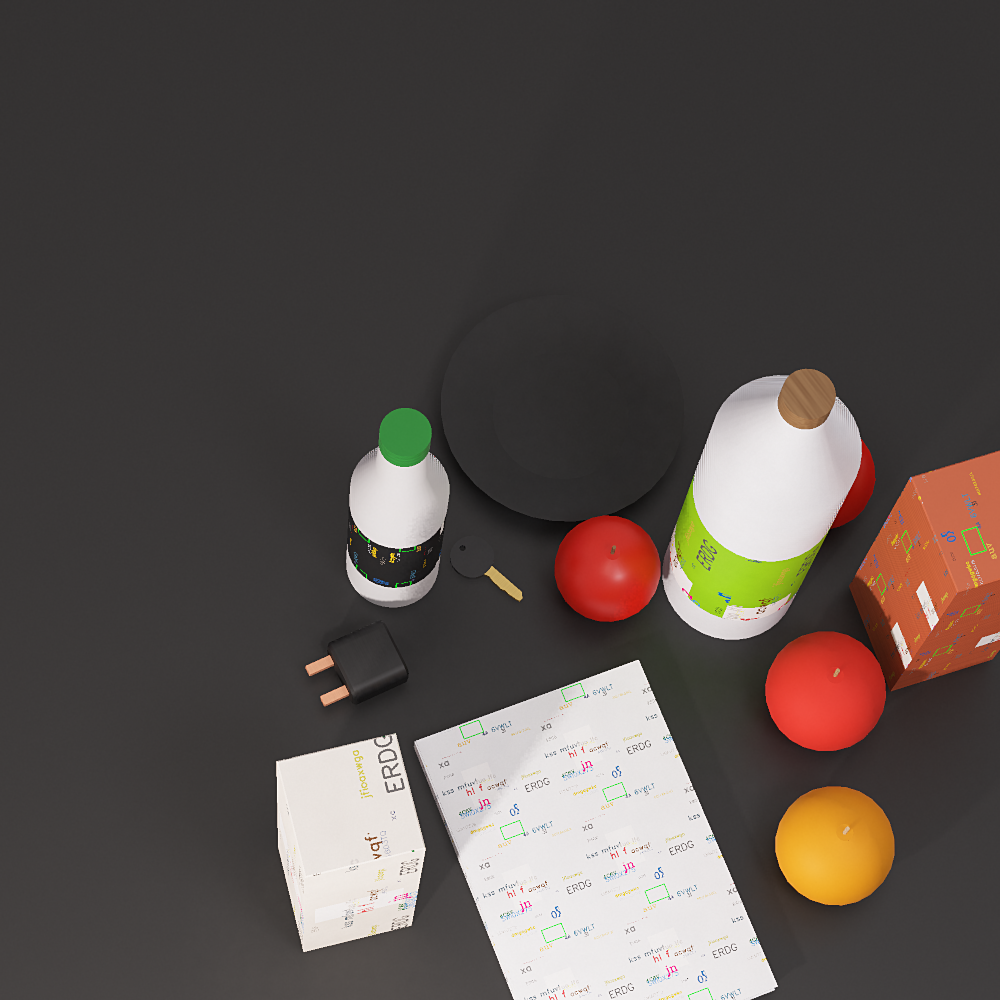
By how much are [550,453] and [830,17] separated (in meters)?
0.390

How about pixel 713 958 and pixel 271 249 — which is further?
pixel 271 249

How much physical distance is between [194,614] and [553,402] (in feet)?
0.906

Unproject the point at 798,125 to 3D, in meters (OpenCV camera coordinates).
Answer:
(0.207, -0.259, 2.009)

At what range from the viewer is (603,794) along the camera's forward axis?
182.1 cm

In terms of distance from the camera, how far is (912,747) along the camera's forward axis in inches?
73.16

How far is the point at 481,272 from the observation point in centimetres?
195.4

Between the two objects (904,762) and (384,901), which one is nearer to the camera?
(384,901)

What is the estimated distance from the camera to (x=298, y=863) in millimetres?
1625

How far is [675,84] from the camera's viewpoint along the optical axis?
2.013m

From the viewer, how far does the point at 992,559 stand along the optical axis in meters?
1.689

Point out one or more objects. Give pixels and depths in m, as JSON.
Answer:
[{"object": "charger", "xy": [363, 664], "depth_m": 1.827}]

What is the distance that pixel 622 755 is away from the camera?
6.005 ft

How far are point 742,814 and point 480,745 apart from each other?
172mm

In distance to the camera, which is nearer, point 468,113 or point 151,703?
point 151,703

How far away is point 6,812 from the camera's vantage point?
1.804 meters

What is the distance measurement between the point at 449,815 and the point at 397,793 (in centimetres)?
19.9

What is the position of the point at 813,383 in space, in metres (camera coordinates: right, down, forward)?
(0.173, -0.064, 1.602)
